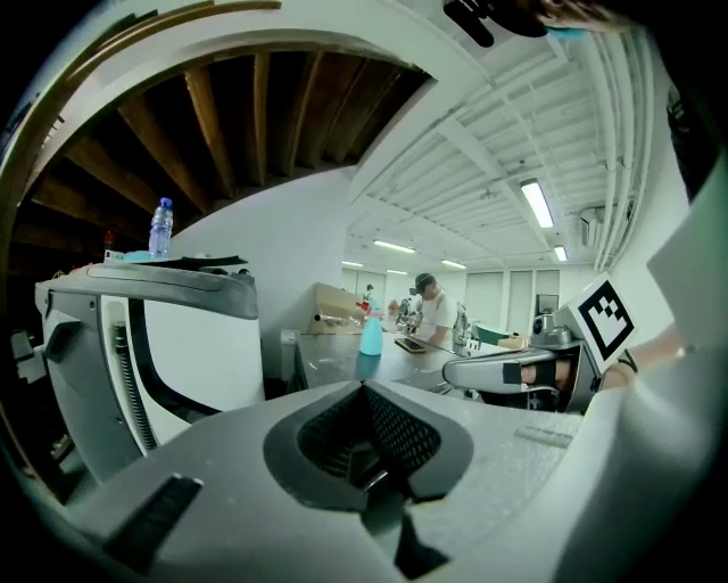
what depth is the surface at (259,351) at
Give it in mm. Close to 486 millimetres.
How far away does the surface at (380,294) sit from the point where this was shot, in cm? I'd estimate 590 centimetres.
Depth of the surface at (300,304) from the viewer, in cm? About 163 centimetres from the camera.
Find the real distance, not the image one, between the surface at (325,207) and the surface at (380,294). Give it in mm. 4451 millimetres
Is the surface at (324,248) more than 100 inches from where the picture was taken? no
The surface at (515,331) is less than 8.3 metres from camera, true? yes
